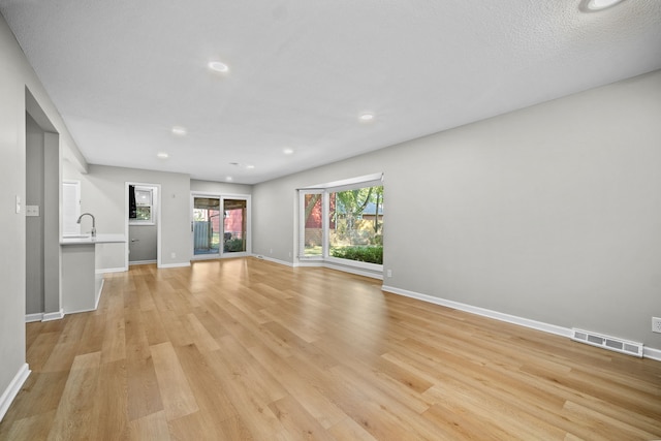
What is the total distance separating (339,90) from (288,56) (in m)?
0.66

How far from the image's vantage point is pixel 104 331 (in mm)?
2795

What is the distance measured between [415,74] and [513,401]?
2.52 metres

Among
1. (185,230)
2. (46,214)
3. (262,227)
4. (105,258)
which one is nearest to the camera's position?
(46,214)

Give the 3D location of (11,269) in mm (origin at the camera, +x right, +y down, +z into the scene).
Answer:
(-2104, 320, 1772)

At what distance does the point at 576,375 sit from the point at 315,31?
3122 millimetres

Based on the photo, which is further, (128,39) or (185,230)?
(185,230)

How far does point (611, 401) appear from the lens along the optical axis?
1.74 metres

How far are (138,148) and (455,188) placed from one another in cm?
510

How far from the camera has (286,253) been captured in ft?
23.3

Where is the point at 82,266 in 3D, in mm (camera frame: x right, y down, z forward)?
(-3137, 587, 3391)

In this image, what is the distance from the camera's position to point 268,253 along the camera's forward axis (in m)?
7.92

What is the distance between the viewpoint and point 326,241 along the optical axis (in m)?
6.86

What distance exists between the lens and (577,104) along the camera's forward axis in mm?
2615

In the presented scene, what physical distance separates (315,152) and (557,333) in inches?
161

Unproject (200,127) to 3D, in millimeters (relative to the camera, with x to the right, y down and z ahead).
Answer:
(-1733, -1243, 3590)

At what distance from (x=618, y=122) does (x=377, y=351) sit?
2.98 m

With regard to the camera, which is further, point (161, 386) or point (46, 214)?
point (46, 214)

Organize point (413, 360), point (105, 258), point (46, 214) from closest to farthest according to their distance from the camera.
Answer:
1. point (413, 360)
2. point (46, 214)
3. point (105, 258)

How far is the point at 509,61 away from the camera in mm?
2104

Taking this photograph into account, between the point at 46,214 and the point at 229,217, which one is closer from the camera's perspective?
the point at 46,214

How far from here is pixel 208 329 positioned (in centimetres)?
282

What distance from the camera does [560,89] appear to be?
8.33ft
